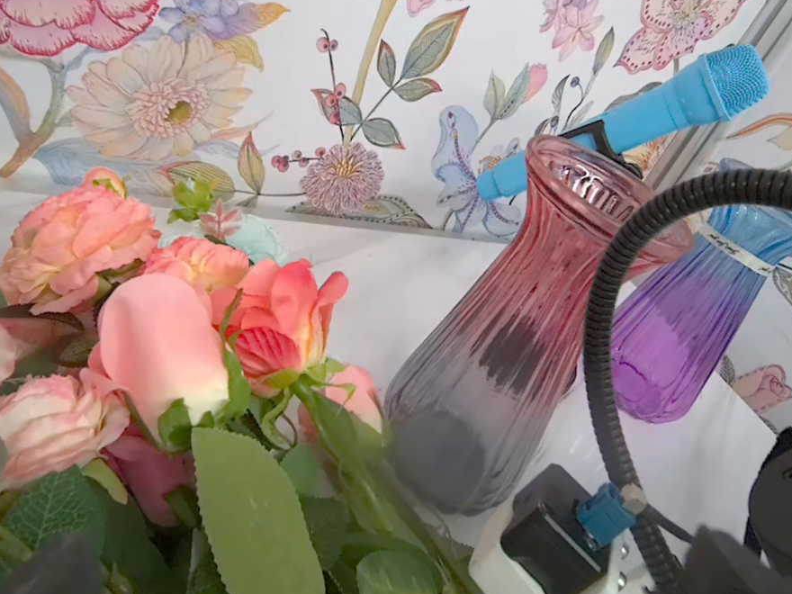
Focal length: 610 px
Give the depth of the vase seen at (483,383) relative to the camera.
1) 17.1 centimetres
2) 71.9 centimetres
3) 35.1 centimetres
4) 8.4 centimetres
3)
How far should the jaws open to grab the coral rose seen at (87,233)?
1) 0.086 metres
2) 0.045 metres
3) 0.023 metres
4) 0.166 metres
2)
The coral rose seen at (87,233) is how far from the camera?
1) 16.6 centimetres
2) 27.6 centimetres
2)
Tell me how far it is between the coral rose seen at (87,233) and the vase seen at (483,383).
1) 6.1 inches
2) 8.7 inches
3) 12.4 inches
2)
